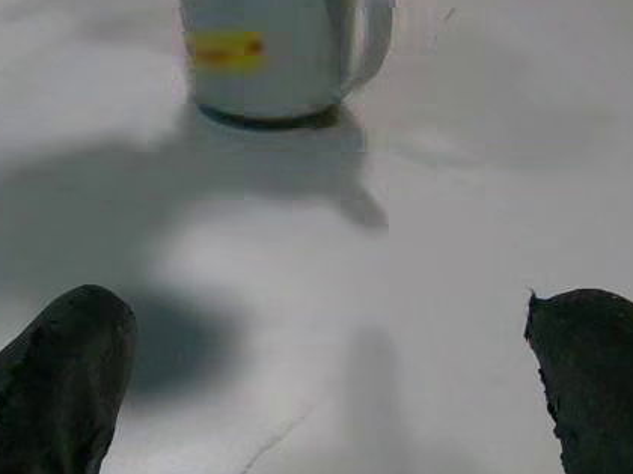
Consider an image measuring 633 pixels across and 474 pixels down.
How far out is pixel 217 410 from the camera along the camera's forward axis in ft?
0.570

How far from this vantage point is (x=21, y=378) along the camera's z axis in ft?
0.221

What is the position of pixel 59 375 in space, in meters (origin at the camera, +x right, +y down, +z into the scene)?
(-0.031, 0.017, 0.072)

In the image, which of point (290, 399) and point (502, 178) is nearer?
point (290, 399)

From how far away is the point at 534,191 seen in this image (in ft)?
0.848

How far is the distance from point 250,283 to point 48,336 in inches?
5.24

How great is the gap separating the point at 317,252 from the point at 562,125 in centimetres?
14.8

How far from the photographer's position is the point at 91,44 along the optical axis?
305 millimetres

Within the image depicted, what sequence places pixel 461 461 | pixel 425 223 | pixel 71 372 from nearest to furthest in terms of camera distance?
1. pixel 71 372
2. pixel 461 461
3. pixel 425 223

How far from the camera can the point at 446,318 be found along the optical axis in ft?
0.676

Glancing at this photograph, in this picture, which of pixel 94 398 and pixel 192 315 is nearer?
pixel 94 398

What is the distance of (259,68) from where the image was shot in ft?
0.841

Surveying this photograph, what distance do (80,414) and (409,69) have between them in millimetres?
271

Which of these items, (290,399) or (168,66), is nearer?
(290,399)

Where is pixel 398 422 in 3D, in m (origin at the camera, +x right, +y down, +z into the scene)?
(0.024, 0.054, 0.177)

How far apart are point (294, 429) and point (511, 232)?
0.392ft

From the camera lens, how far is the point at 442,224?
0.781ft

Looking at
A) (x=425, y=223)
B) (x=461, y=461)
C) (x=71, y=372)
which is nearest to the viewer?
(x=71, y=372)

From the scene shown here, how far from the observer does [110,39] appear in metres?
0.309

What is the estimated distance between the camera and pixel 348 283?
212 millimetres

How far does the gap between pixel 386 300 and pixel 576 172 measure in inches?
4.68

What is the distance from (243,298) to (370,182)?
0.257ft

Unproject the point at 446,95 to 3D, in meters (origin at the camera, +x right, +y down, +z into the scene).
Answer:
(0.062, -0.068, 0.300)
